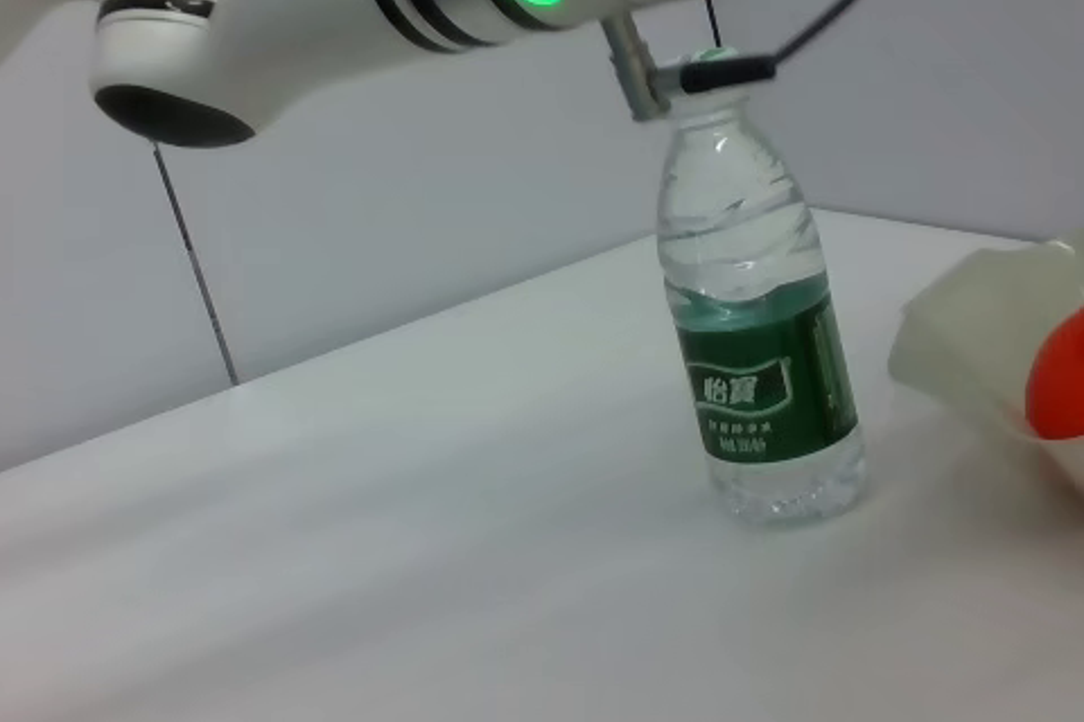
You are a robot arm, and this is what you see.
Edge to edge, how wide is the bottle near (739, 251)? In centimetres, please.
5.7

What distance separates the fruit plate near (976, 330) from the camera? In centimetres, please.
55.5

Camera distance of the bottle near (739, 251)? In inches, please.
19.3

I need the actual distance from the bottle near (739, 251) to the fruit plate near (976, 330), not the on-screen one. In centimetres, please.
12.7

